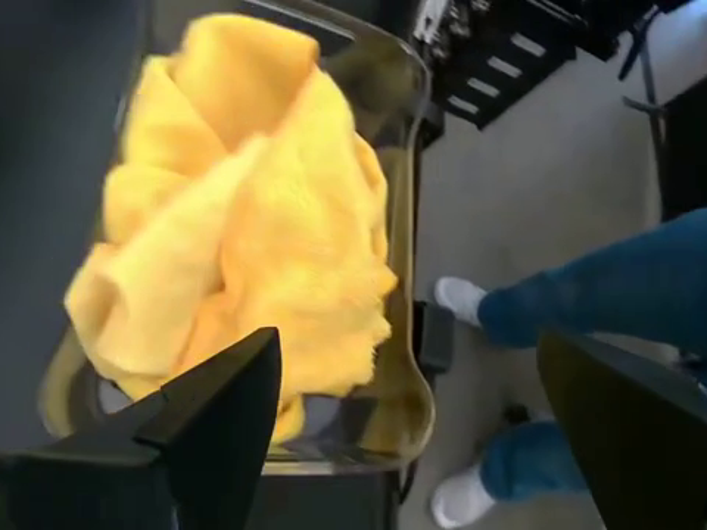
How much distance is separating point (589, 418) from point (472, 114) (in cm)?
69.7

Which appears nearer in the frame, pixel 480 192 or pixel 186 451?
pixel 186 451

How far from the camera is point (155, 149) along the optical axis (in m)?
0.232

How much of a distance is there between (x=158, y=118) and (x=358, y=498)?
26.5 cm

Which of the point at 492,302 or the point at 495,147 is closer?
the point at 492,302

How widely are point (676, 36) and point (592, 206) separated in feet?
4.526

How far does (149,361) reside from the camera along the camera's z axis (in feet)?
0.668

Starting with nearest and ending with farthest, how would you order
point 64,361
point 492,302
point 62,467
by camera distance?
point 62,467 < point 64,361 < point 492,302

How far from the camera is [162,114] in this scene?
23.6 centimetres

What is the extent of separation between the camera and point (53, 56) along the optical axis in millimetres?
320

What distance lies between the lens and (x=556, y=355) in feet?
0.317

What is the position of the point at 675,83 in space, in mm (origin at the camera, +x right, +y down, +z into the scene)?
(1550, -876, 2249)

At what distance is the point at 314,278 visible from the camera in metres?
0.221

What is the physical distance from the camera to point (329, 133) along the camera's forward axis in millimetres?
228

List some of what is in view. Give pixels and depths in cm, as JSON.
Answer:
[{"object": "near-edge basket", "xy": [402, 221], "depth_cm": 33.3}]

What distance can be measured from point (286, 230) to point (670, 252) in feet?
1.978

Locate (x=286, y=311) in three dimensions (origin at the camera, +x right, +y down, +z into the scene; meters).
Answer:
(-0.031, 0.022, 0.222)

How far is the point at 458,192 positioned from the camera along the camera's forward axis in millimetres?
1495
